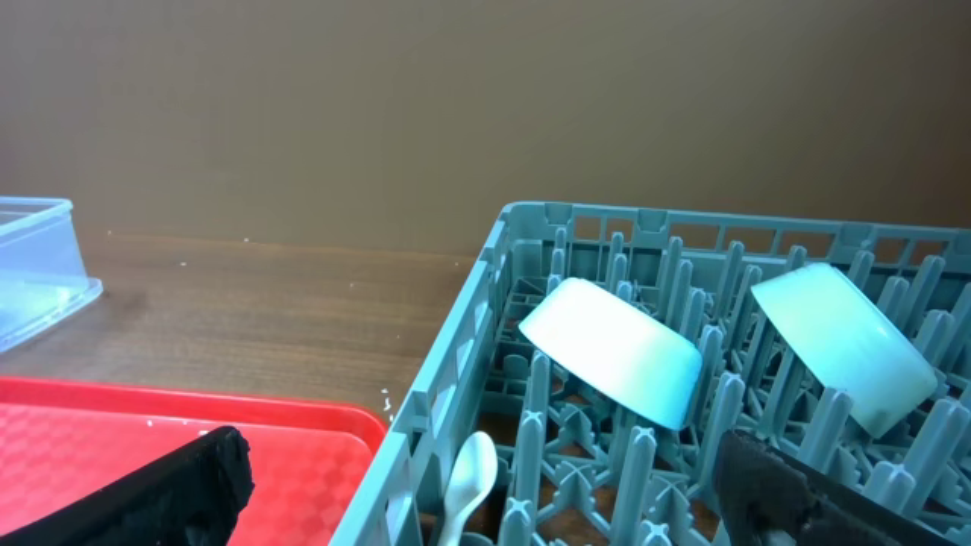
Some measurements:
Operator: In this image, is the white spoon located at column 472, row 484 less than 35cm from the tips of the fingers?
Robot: Yes
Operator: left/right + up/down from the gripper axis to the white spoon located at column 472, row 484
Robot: 0.5cm to the left and 15.1cm down
